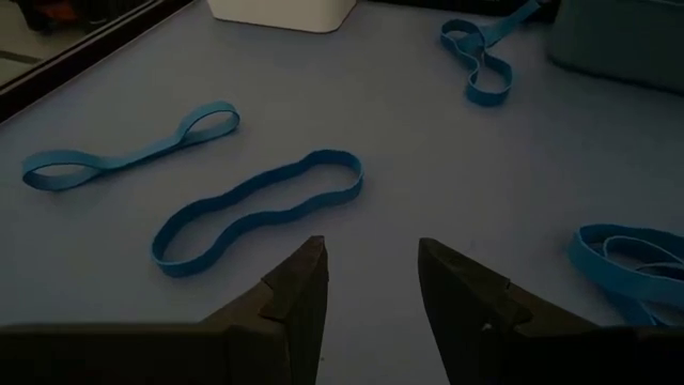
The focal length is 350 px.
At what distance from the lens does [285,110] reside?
0.33 meters

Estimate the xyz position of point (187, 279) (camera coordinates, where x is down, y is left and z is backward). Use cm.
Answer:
(5.2, 9.7, -21.3)

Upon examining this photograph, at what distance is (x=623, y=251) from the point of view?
219 millimetres

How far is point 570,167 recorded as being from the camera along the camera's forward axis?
0.911 ft

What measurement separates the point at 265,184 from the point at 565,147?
25.3 cm

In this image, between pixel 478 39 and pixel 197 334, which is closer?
pixel 197 334

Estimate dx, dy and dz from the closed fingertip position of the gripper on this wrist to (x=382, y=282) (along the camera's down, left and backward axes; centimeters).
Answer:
(3.4, -1.3, -10.2)

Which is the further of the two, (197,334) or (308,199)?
(308,199)

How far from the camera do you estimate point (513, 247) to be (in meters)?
0.23

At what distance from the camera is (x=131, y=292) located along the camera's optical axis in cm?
20.7

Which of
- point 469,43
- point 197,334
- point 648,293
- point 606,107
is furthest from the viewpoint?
point 469,43

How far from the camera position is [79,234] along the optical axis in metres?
0.23

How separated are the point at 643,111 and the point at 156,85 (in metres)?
0.49

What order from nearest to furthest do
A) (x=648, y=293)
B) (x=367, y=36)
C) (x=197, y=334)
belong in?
(x=197, y=334)
(x=648, y=293)
(x=367, y=36)

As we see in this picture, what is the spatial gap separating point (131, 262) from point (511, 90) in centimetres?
36.6

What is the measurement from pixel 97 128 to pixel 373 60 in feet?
0.93

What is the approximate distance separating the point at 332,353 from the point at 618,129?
31.7cm

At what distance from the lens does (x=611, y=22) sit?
0.32 m

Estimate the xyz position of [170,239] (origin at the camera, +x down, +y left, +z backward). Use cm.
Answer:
(2.9, 11.6, -23.0)

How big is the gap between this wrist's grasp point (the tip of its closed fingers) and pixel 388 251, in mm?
119

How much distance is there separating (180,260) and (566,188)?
0.28 meters

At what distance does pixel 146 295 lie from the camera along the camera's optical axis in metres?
0.21

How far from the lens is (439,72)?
37.4 cm

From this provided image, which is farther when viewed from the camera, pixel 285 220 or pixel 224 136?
pixel 224 136

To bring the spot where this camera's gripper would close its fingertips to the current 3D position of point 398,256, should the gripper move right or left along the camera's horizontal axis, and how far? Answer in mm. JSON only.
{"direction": "right", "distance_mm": 24}

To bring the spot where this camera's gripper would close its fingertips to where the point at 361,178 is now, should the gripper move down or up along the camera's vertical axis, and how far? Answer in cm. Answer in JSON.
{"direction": "up", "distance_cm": 3.2}

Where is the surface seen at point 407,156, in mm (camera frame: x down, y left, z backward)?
(-32, -52, -285)
